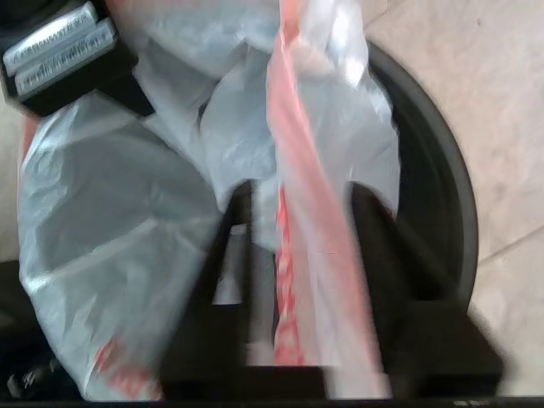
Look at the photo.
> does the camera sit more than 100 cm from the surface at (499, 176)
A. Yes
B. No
B
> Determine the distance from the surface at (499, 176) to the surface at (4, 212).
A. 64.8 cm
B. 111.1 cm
A
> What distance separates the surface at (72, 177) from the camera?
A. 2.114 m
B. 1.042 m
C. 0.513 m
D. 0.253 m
D
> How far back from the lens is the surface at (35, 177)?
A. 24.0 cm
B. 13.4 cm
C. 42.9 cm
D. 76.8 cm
A
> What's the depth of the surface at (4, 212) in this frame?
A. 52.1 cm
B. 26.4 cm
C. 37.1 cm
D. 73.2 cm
A
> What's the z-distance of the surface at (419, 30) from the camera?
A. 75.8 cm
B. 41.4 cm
B
